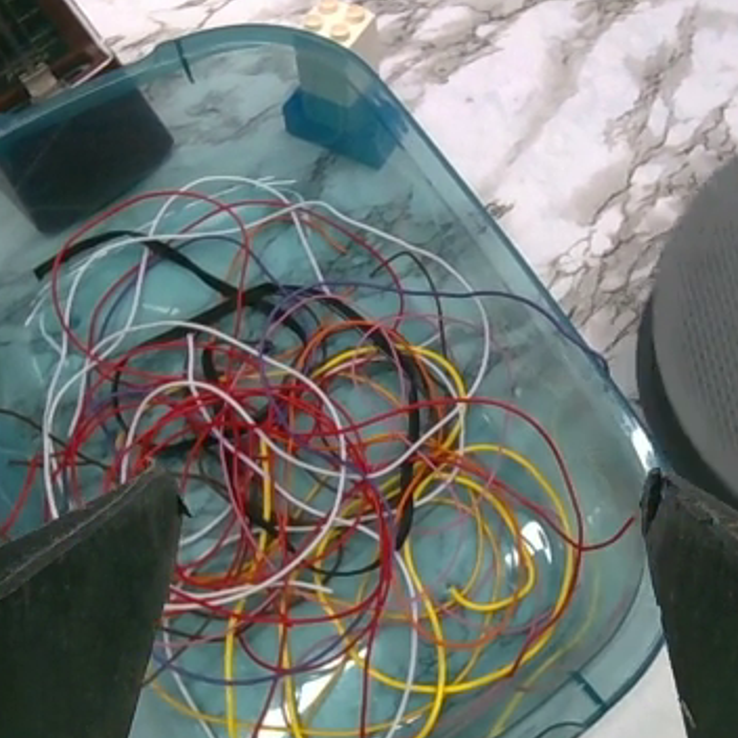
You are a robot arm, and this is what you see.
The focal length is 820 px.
How far are the tips of the gripper jaws from the blue block at pixel x=340, y=118 in centimetres? Tell me briefly. Roughly 35.2 cm.
